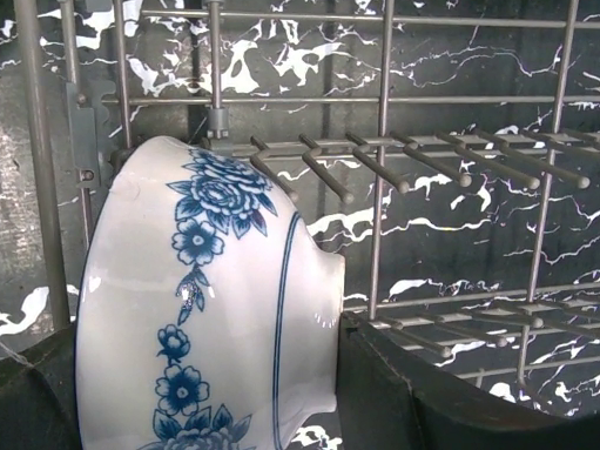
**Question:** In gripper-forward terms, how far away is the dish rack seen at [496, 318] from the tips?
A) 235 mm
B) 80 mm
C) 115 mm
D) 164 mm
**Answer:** C

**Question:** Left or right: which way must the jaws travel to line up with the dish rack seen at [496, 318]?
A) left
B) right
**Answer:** B

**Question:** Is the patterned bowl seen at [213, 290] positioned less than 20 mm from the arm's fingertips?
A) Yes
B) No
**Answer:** B

